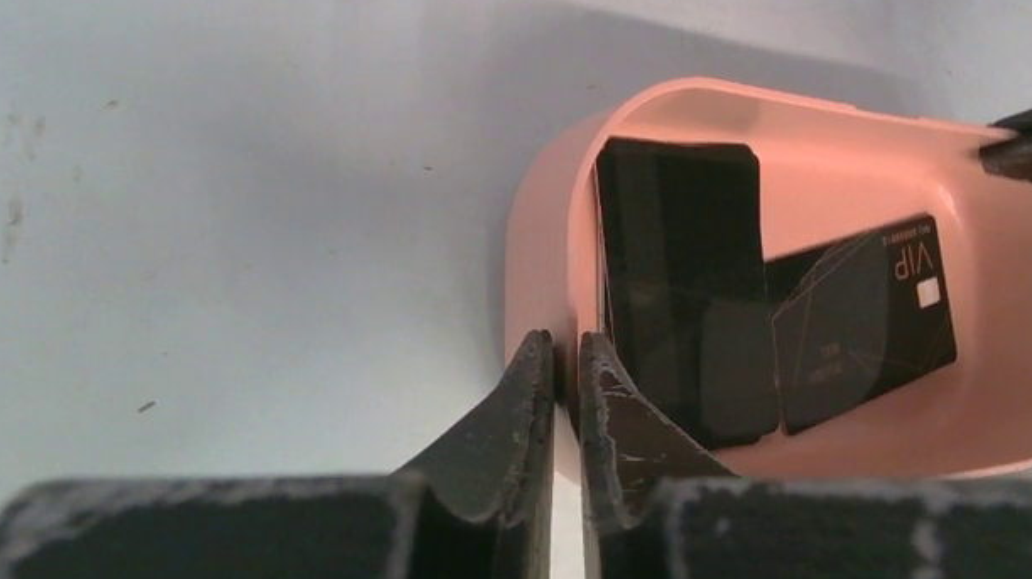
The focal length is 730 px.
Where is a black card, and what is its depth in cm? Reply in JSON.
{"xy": [853, 289], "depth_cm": 23.3}
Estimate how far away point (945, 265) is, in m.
0.254
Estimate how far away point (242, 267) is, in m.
0.156
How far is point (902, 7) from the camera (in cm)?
26.7
